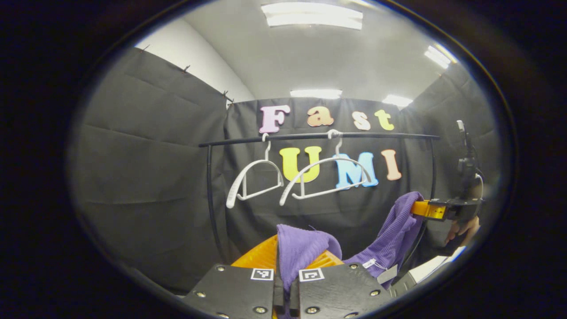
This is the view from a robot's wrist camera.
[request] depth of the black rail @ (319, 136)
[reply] 0.42 m
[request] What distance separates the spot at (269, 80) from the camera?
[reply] 2.61 m
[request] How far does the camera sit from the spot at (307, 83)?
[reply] 2.60 m
